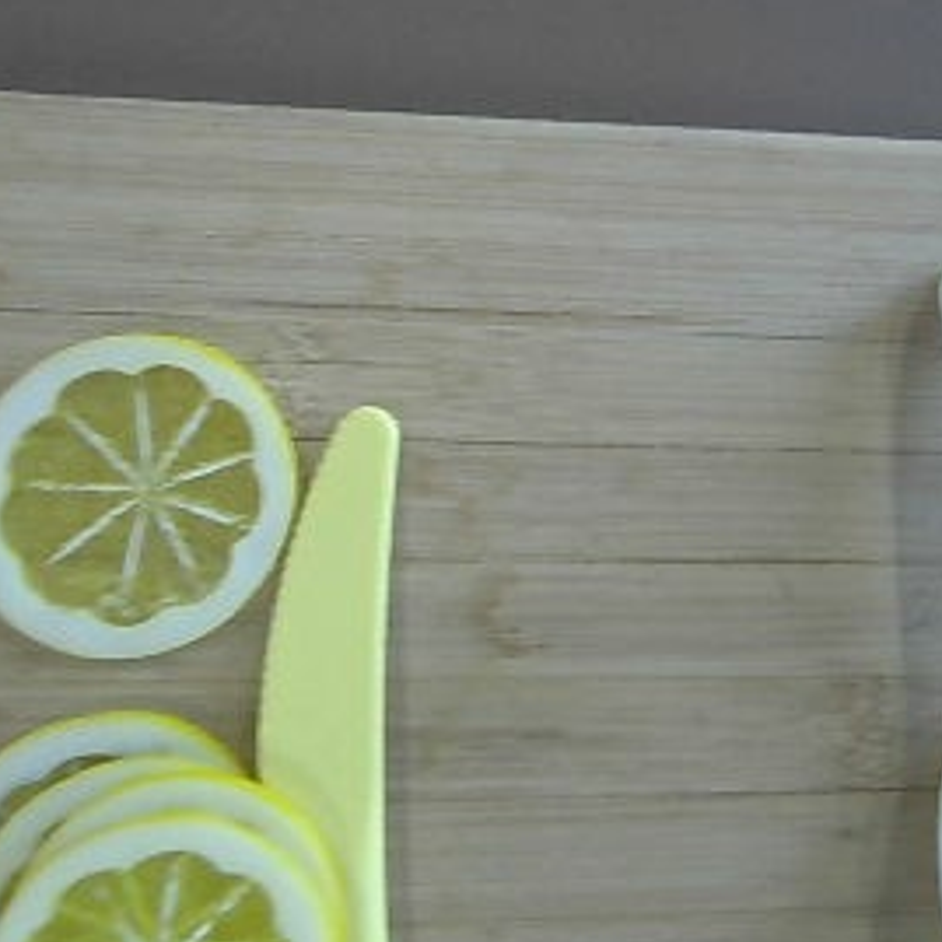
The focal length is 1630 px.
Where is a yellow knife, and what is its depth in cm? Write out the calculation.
Location: (320, 737)
Endpoints: (257, 755), (383, 754)
Apparent size = sqrt((383 - 257)^2 + (755 - 754)^2) = 126 px
Real size: about 2.3 cm
Distance = focal length * real size / apparent size = 1630 * 2.3 / 126 = 29.8 cm
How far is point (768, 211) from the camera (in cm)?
32.7
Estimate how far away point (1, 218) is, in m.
0.299
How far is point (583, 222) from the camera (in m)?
0.320
